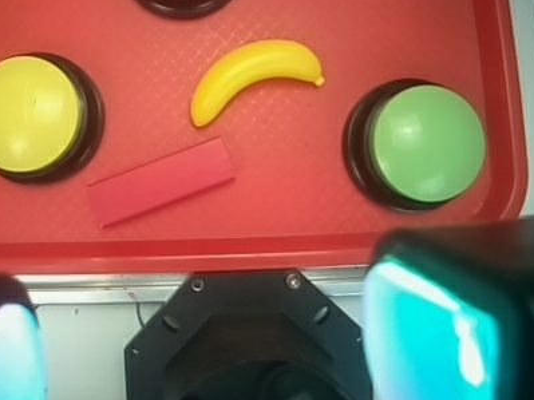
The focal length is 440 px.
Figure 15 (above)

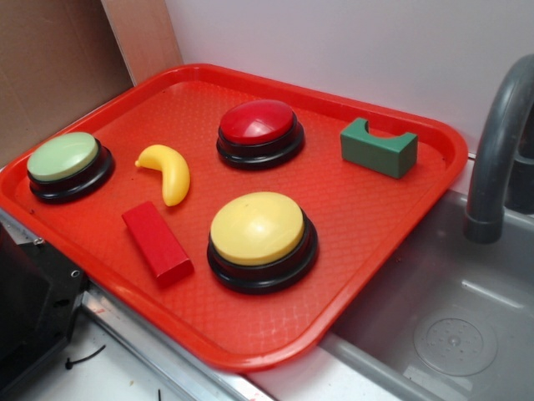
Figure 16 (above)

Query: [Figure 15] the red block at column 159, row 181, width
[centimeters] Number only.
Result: 2.7
